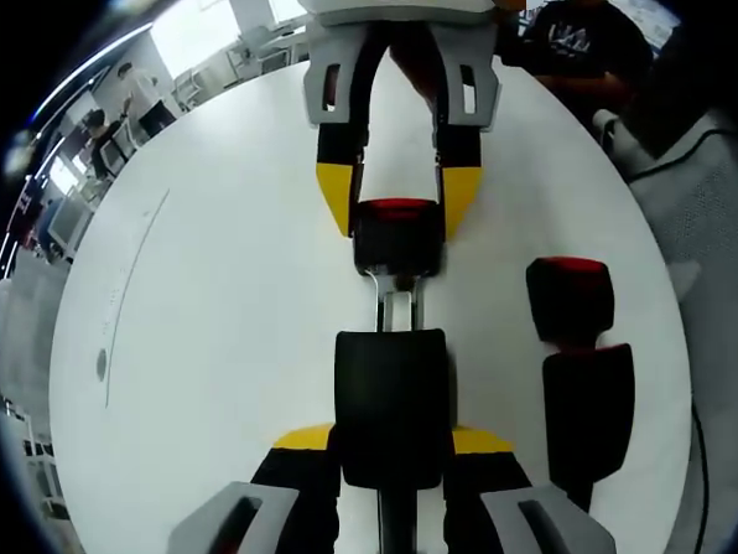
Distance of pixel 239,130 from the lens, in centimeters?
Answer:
Depth: 30.1 cm.
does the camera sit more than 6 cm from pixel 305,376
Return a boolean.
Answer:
true
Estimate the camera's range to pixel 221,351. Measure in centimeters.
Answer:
The camera is 15.4 cm from pixel 221,351.
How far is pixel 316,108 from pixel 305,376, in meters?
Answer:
Around 0.145 m, point to point.
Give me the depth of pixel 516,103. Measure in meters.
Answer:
0.239 m, roughly.
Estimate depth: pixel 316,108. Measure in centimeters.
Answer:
11.4 cm from the camera.
